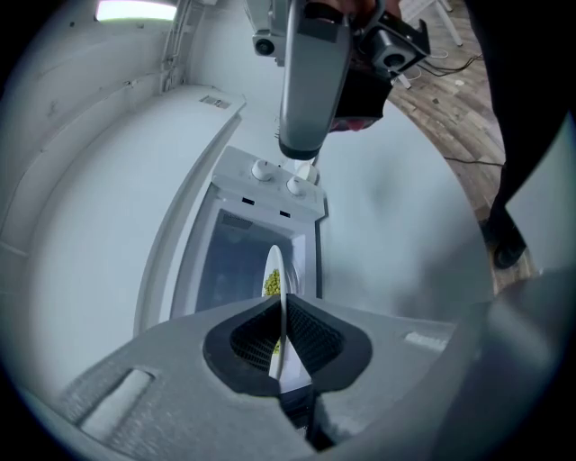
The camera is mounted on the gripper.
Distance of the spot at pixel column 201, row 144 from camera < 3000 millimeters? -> yes
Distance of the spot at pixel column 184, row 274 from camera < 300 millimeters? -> yes
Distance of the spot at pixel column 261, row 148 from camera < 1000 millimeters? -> no
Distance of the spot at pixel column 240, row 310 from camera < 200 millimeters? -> yes
